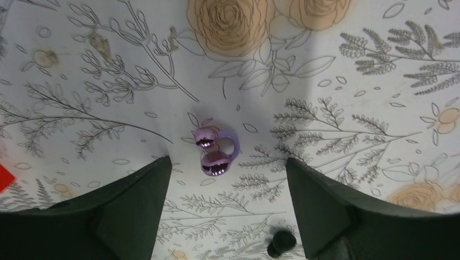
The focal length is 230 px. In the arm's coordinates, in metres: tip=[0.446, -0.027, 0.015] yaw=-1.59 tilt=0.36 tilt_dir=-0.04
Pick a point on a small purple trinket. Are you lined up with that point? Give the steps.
Small purple trinket: at (215, 153)
Spot straight below the gripper: (227, 161)
Error right in the image ≈ -0.007 m
Error up in the image ≈ 0.010 m
Image right, in the arm's axes = (cos(yaw), sin(yaw)) = (cos(-1.59), sin(-1.59)) = (-0.019, -1.000)
Image up, in the arm's axes = (-sin(yaw), cos(yaw)) = (1.000, -0.019)
Move = error right · image right + error up · image up = -0.007 · (-0.019, -1.000) + 0.010 · (1.000, -0.019) = (0.010, 0.007) m
New position = tip + move = (0.446, -0.027) + (0.010, 0.007) = (0.456, -0.020) m
Distance to move = √(0.010² + 0.007²) = 0.012 m
Lined up (within 0.02 m)? 0.012 < 0.02, so yes
